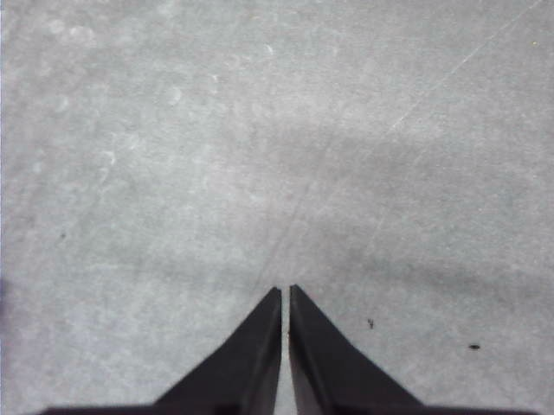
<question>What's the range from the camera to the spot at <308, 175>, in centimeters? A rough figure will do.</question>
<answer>~25 centimeters</answer>
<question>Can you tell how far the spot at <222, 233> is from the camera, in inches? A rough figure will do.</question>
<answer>~9 inches</answer>
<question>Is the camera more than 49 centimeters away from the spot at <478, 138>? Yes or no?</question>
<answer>No</answer>
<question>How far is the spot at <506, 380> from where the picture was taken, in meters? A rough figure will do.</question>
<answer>~0.20 meters</answer>
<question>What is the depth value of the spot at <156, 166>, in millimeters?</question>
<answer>~258 millimeters</answer>
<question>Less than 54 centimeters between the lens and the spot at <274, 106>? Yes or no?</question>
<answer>Yes</answer>
